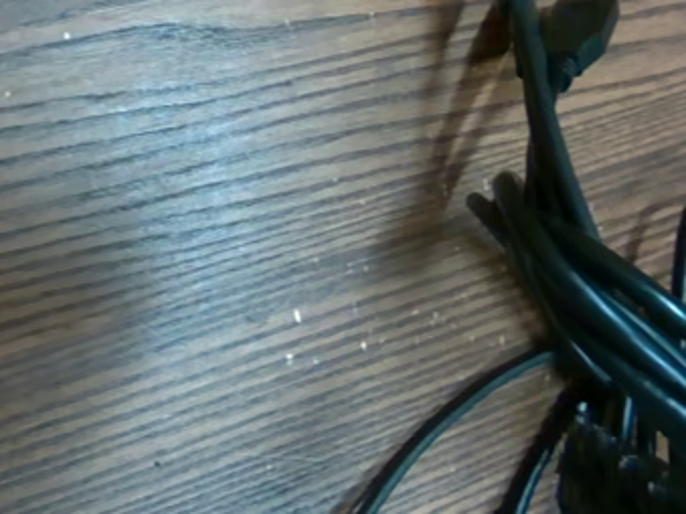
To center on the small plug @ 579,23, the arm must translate right.
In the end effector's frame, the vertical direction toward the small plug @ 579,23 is up.
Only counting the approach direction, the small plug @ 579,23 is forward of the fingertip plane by 11 cm.
